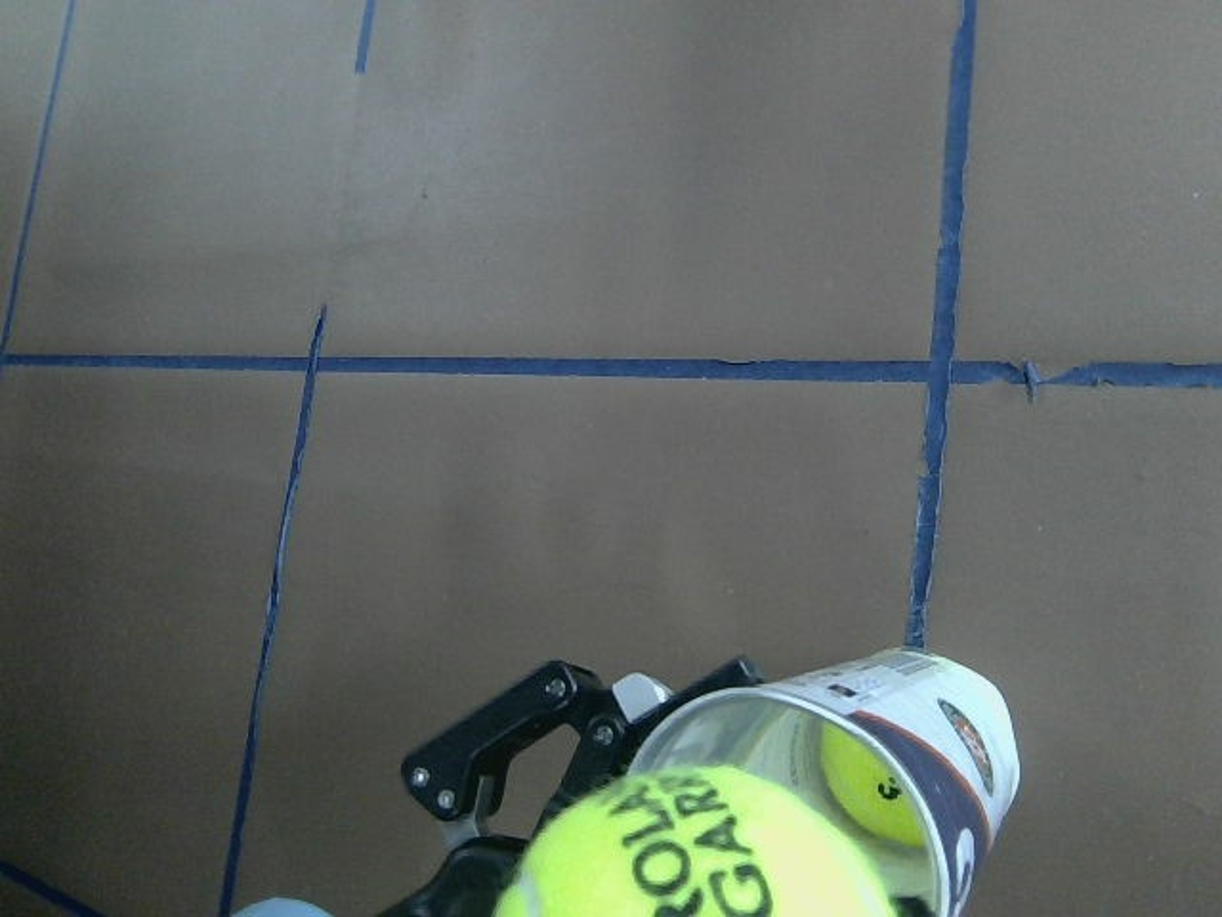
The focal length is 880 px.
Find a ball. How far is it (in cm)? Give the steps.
Position in the image: (701, 841)
Opposite edges: (533, 841), (850, 841)
Size in pixels = 850 - 533 = 317 px
True size ≈ 4.8 cm
Depth = focal length · true size / size in pixels = 880 · 4.8 / 317 = 13.3 cm
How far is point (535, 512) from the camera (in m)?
0.489
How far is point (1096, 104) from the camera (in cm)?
38.0
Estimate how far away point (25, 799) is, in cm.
67.7
